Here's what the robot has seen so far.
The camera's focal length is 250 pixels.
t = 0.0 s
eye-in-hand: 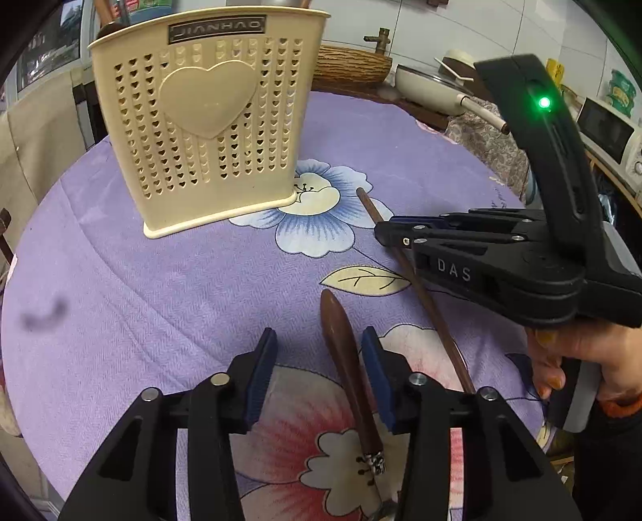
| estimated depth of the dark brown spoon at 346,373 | 12 cm. |
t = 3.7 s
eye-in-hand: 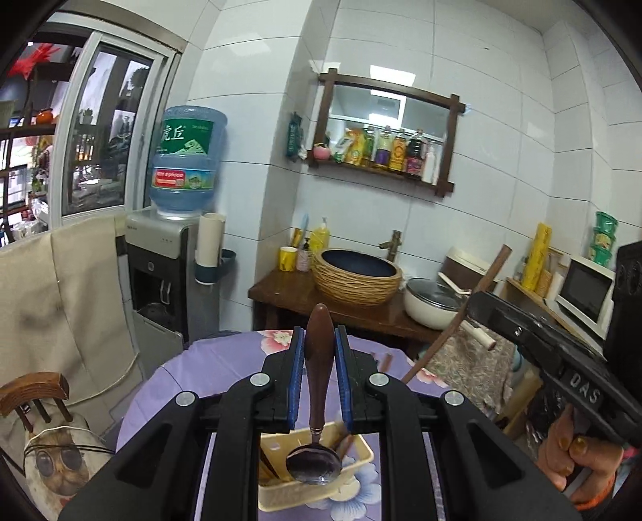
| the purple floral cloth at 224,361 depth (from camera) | 52 cm. |
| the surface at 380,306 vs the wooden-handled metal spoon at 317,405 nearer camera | The wooden-handled metal spoon at 317,405. |
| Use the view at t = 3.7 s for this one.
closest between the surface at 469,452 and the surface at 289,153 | The surface at 469,452. |
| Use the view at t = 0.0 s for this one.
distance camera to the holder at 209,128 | 12 cm. |
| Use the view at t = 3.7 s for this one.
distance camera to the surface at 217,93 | 79 cm. |
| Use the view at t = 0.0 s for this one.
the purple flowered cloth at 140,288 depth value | 13 cm. |
